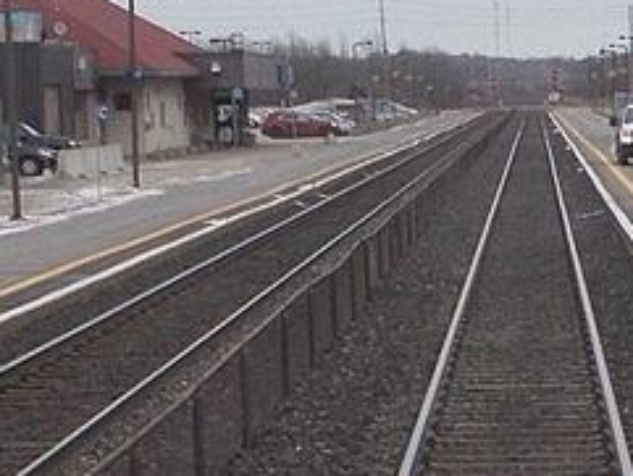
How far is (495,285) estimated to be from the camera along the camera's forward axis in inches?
990

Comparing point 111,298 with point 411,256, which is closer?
point 111,298

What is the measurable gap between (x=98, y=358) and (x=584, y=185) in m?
35.0

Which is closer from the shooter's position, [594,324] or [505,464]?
[505,464]

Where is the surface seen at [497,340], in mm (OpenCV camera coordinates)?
(1806, 1024, 19291)

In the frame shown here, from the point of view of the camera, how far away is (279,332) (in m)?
15.0

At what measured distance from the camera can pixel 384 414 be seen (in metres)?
14.6

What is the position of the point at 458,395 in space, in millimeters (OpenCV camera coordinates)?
(1142, 1275, 15590)

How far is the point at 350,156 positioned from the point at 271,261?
160ft

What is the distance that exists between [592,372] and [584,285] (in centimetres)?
765

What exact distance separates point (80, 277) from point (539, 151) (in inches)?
2185

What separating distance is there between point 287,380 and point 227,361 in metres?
2.90

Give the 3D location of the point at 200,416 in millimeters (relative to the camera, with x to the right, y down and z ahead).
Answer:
(-672, 1037, 11076)

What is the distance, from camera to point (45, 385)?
618 inches

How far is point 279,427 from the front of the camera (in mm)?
13864

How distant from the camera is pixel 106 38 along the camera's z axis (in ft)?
257

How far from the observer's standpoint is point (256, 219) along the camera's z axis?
37069 millimetres

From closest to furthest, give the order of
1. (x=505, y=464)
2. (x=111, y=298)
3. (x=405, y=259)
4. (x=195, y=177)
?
(x=505, y=464) → (x=111, y=298) → (x=405, y=259) → (x=195, y=177)

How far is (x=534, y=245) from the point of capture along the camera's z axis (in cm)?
3156

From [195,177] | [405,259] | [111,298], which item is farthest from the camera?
[195,177]

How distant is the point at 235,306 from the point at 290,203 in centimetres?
2114

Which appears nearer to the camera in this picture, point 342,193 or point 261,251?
point 261,251

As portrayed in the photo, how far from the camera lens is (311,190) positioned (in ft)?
158
